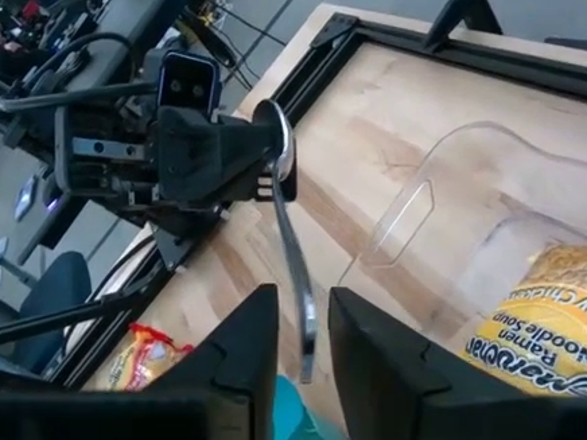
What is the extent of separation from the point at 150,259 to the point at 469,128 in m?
0.496

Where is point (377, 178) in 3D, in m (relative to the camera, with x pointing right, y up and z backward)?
(0.091, 0.045, -0.487)

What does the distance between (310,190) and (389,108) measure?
0.134 meters

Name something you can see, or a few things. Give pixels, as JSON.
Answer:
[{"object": "spoon", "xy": [288, 241]}]

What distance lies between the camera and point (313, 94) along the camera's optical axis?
62.8cm

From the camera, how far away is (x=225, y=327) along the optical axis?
0.257 feet

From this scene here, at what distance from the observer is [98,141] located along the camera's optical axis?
0.256 m

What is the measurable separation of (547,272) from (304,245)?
0.270 m

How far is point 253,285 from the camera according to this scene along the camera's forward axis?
0.535 metres

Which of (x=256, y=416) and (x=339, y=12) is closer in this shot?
(x=256, y=416)

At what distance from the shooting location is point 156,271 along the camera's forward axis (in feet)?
2.139

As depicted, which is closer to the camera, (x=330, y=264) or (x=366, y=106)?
(x=330, y=264)

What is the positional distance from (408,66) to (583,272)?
1.154 feet

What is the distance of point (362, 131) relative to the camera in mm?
538

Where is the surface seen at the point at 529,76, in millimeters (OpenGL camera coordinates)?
(214, 131, -412)

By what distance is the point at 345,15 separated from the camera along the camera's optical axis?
64.7cm

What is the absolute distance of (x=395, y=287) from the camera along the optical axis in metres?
0.410

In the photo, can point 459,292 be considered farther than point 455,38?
No
